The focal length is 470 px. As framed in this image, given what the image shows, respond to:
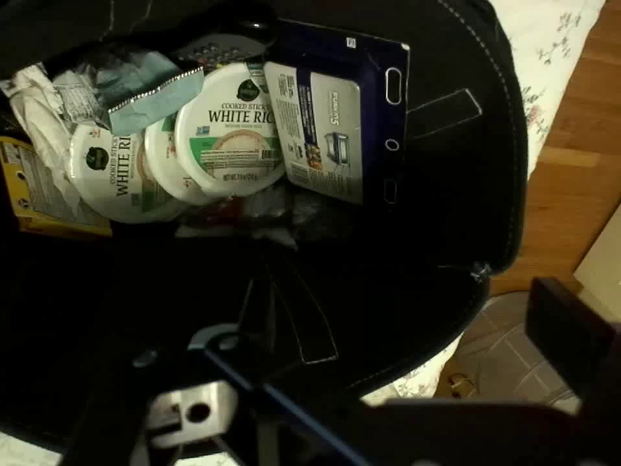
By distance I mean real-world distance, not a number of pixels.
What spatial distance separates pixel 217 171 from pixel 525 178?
0.291m

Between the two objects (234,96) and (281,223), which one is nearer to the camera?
(234,96)

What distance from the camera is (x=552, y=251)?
184.2 centimetres

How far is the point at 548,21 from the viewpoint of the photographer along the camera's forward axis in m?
0.518

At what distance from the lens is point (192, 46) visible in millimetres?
379

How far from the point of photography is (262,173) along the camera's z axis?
509 mm

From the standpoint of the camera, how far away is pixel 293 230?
1.710 feet

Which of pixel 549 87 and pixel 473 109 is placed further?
pixel 549 87

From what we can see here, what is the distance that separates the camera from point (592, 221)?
178.6 centimetres

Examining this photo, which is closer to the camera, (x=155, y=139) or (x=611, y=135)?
(x=155, y=139)

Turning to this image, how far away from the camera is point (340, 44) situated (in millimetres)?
357

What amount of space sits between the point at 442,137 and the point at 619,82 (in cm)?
145.3

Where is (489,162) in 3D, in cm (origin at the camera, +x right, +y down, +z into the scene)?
(12.6, -5.0, 33.5)

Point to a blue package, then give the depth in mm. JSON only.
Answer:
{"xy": [343, 116], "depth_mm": 385}

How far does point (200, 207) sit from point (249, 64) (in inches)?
6.34

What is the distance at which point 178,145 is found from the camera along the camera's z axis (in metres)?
0.444

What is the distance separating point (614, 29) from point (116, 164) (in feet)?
4.879

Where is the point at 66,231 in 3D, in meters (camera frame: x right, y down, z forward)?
(-0.229, -0.001, 0.449)
